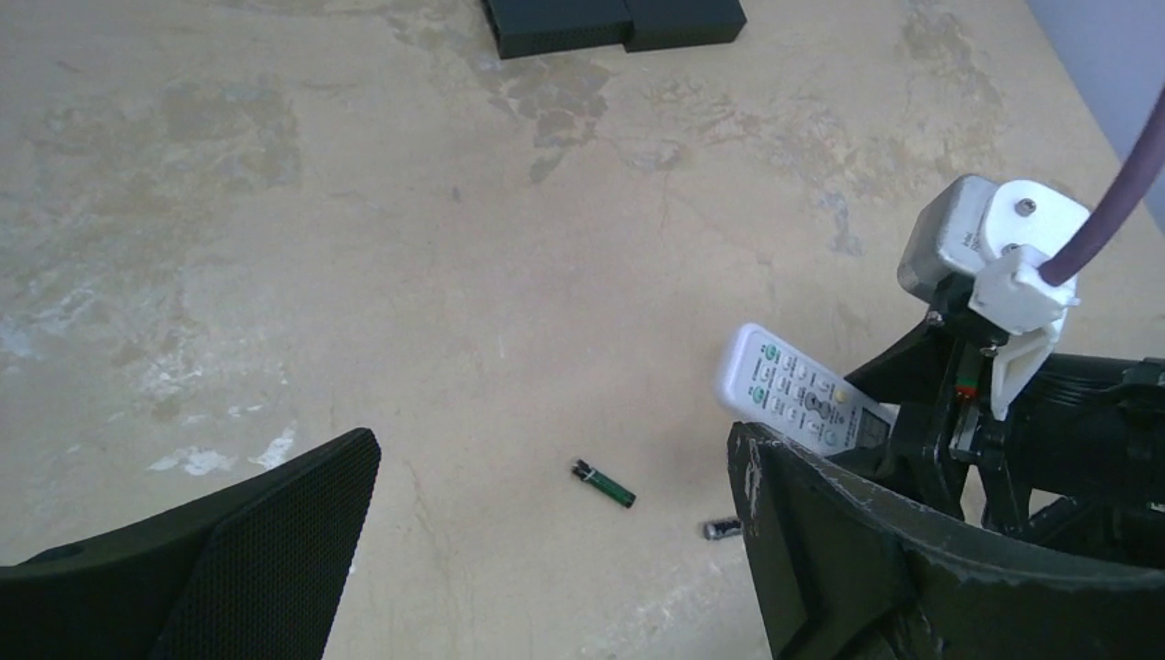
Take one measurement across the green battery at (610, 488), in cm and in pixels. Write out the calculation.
Physical span ≈ 4.3 cm
Edge pixels: (574, 465), (632, 502)
Apparent span = √((632 − 574)² + (502 − 465)²) = 69 px
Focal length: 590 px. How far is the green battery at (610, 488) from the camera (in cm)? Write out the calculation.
Depth = focal length × physical span / apparent span = 590 × 4.3 / 69 = 36.8 cm
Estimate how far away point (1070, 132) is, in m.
0.571
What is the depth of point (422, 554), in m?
0.335
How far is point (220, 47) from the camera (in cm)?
38.0
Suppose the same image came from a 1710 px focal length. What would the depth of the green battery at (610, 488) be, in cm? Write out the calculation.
Depth = focal length × physical span / apparent span = 1710 × 4.3 / 69 = 106.6 cm
